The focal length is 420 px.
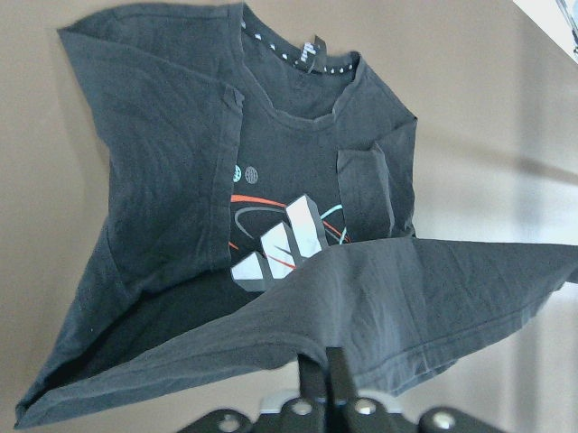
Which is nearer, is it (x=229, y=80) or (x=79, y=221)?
(x=79, y=221)

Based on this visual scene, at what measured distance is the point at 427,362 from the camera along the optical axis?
0.777 ft

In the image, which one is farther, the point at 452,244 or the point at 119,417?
the point at 119,417

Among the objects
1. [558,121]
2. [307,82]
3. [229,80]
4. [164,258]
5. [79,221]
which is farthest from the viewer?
[558,121]

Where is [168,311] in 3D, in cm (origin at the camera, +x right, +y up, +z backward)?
(-10.6, -8.2, -36.9)

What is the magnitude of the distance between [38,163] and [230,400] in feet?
0.850

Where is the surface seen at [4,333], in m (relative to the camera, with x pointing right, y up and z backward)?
(-0.198, -0.080, -0.289)

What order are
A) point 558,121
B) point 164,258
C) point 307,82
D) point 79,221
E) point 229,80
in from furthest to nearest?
point 558,121
point 307,82
point 229,80
point 164,258
point 79,221

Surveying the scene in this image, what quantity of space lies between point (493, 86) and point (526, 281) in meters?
0.678

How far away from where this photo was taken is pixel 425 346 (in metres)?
0.240

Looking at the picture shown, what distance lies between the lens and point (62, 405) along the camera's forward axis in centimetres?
21.8

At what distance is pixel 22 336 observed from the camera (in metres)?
0.297

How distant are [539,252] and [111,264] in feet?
1.049

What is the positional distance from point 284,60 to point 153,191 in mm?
227

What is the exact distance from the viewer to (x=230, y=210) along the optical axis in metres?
0.415

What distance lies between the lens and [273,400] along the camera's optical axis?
11.7cm

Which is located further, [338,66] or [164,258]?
[338,66]

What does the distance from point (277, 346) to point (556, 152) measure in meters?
1.100

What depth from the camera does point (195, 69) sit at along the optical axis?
1.334 feet

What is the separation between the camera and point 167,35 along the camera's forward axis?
392mm

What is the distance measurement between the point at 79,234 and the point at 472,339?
0.289 m

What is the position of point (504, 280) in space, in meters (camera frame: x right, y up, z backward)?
(0.139, -0.040, -0.271)

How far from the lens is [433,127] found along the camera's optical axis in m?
0.676
